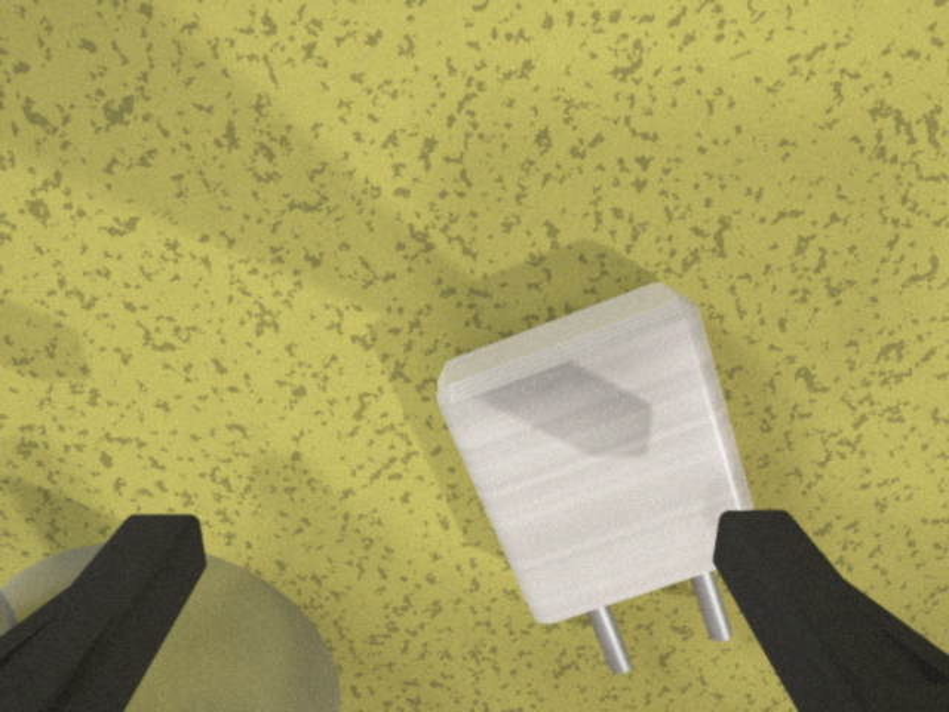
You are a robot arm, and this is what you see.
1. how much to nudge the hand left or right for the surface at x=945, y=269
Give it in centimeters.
7.7cm right, more or less.
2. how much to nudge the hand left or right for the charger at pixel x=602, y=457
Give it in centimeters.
2.1cm right, more or less.
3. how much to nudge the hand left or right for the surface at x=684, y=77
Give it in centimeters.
3.2cm right, more or less.
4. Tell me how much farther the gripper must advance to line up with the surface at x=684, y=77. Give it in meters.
0.030m.
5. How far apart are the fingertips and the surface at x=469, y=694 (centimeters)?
Around 6.6cm, I'd say.
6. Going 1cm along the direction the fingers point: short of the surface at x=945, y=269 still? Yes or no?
yes
